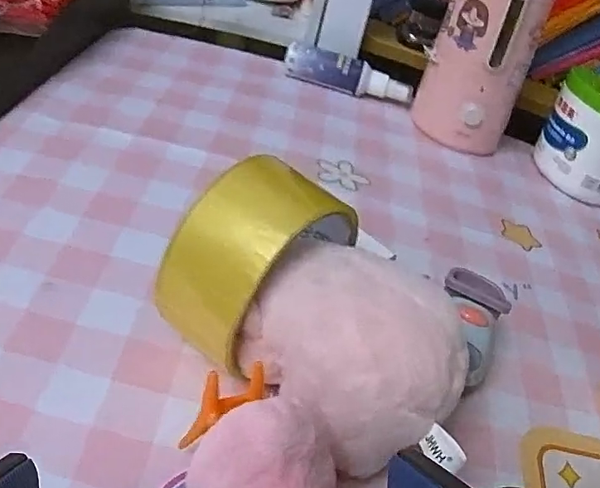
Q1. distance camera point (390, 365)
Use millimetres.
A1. 228 mm.

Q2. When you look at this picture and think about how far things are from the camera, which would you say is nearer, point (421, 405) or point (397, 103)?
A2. Point (421, 405).

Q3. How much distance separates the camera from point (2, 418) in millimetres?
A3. 234 mm.

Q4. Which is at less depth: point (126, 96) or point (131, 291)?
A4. Point (131, 291).

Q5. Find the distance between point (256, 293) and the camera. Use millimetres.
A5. 245 mm.

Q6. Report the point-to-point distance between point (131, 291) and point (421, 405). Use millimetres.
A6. 163 mm.

